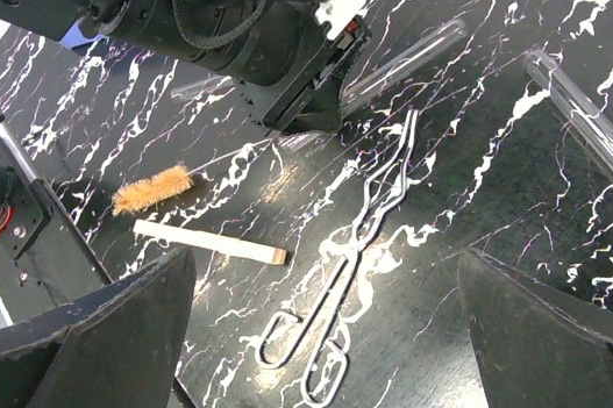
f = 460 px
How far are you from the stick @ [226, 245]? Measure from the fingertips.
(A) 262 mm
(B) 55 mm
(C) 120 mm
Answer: A
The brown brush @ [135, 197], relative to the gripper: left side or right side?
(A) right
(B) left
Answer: B
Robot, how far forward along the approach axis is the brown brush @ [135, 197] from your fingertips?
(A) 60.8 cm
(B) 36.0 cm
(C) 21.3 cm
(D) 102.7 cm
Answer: C
